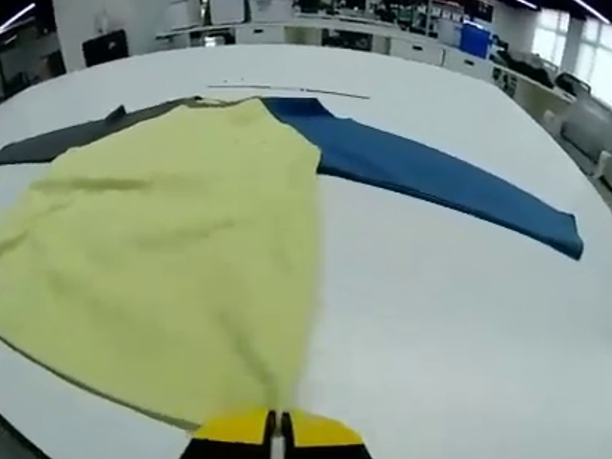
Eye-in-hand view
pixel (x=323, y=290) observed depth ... 7.4 inches
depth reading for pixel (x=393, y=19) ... 181.7 inches
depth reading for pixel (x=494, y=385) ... 5.5 inches
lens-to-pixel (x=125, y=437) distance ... 4.2 inches
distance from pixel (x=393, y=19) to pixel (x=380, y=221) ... 237.7 inches
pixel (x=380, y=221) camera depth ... 9.6 inches
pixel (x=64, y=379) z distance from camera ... 4.9 inches
